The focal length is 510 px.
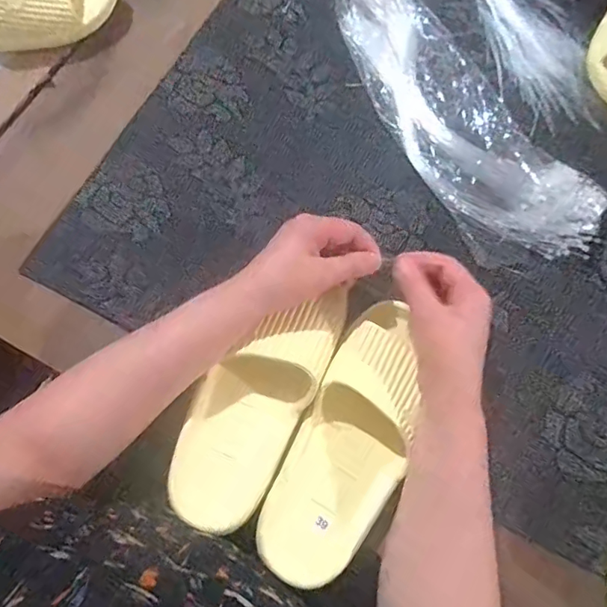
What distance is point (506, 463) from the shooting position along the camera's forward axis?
1.550 feet

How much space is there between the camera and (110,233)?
1.636 feet

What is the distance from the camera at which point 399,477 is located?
16.85 inches

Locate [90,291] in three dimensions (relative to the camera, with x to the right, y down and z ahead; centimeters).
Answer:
(-20.6, -1.2, 47.5)

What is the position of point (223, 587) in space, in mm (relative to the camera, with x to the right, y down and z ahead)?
(-46, 161, 290)

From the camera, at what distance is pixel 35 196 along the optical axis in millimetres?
556

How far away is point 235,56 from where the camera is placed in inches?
23.06

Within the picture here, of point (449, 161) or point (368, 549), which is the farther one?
point (449, 161)

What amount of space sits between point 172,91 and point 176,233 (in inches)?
6.96

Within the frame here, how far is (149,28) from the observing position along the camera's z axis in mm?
587

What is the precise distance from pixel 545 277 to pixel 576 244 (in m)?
0.044

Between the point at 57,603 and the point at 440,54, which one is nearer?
the point at 57,603

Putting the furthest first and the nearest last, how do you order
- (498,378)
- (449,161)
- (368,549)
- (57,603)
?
(449,161), (498,378), (368,549), (57,603)

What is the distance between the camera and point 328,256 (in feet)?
1.400

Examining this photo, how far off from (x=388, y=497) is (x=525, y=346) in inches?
7.94

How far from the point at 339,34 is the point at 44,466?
54.6 cm

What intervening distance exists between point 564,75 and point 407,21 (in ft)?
0.641

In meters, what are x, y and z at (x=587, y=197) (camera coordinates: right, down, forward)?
(0.281, -0.107, 0.524)

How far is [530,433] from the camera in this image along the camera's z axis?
18.93 inches

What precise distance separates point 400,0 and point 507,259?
33.1cm

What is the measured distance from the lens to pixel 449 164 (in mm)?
546

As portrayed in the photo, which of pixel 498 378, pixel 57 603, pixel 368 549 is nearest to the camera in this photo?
pixel 57 603

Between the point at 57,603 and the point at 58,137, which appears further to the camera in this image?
the point at 58,137
